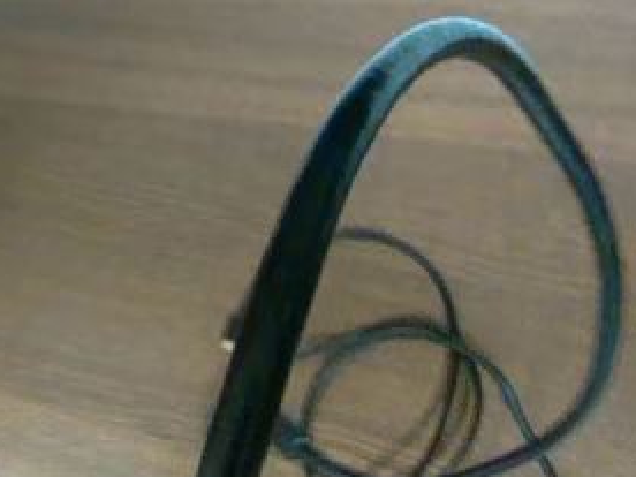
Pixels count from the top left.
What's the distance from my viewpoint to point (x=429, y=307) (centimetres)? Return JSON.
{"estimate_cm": 55.4}

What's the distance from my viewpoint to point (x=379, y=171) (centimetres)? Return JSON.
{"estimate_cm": 60.2}

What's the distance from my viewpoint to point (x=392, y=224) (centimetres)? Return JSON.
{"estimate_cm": 58.4}

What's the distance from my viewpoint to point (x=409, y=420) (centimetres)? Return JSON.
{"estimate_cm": 52.7}

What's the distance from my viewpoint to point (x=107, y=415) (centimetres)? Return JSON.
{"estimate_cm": 57.0}

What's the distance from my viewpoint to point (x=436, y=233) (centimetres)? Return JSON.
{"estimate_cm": 57.4}

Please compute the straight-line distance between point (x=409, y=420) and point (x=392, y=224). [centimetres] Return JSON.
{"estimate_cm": 14.8}

